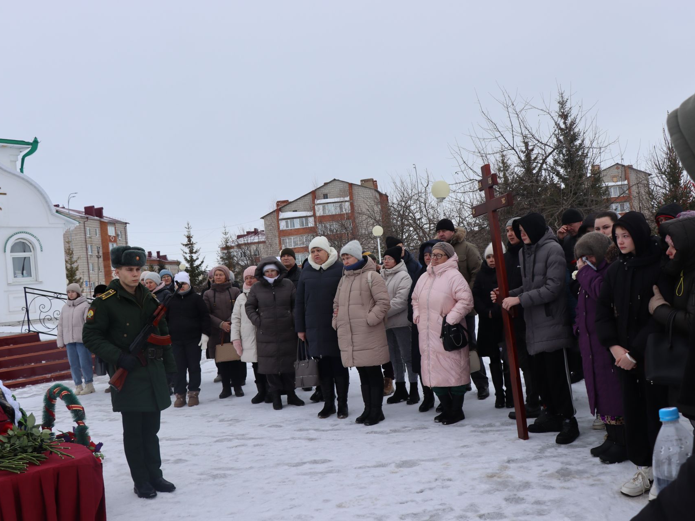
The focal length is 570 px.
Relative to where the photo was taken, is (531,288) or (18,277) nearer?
(531,288)

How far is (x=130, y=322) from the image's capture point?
4802 millimetres

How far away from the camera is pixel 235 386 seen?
30.5 ft

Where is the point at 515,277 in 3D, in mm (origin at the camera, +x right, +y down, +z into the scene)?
(1819, 187, 6132)

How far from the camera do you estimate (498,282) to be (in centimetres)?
533

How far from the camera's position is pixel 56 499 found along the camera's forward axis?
3517mm

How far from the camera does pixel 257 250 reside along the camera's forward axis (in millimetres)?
49359

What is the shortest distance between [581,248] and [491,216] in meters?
0.86

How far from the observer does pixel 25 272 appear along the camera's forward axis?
704 inches

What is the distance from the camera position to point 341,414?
705cm

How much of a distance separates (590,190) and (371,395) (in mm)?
8722

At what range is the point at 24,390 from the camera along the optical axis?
36.2 feet

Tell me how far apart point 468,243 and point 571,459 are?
3.45 meters

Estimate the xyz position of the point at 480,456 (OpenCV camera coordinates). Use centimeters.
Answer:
(117, 173, 499)

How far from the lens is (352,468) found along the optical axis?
16.5 ft

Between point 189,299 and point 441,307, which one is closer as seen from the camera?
point 441,307

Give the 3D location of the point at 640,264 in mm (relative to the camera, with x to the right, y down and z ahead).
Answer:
(2032, 27, 3914)

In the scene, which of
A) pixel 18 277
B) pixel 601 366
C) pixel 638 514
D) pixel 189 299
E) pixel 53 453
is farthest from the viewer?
pixel 18 277

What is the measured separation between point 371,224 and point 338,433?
1116 inches

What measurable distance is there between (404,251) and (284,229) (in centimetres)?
5190

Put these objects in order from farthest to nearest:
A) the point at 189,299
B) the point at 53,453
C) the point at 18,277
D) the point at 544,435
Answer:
the point at 18,277 > the point at 189,299 > the point at 544,435 > the point at 53,453

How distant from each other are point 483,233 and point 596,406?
11.1 meters
